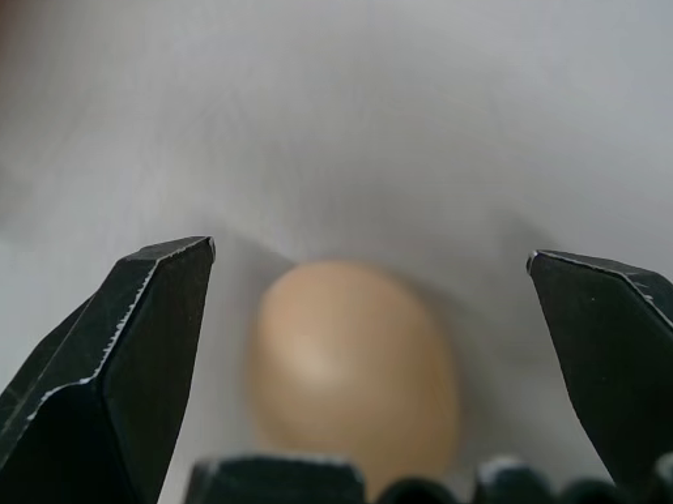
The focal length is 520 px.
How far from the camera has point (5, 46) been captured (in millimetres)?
116

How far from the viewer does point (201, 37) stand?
0.119 meters

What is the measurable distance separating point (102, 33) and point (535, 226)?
110 millimetres

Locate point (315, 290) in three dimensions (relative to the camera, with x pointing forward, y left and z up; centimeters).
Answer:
(10.5, 0.4, -0.8)

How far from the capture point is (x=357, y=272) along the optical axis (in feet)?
0.358

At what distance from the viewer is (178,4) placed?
4.71 inches

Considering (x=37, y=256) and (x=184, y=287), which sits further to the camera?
(x=37, y=256)

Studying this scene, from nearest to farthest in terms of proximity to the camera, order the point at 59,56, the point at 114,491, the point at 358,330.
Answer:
the point at 114,491, the point at 358,330, the point at 59,56

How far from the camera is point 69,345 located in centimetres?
6.1

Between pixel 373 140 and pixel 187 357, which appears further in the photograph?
pixel 373 140

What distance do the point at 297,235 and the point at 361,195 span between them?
0.017 m

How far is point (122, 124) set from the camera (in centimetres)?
11.6

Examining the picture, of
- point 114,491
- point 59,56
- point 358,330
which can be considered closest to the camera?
point 114,491

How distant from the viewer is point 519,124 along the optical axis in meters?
0.120

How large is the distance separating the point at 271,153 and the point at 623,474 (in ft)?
0.291

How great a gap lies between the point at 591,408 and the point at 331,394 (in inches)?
1.65

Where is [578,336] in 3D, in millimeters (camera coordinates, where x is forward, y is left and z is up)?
(85, -40, -14)

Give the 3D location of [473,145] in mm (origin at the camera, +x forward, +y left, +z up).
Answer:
(119, -32, 25)

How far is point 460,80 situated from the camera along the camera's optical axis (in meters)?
0.121

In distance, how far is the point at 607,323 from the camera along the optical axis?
0.252 feet

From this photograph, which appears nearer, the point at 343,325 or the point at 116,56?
the point at 343,325

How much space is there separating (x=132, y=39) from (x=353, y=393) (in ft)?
0.310

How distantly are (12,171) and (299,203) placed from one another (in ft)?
0.213
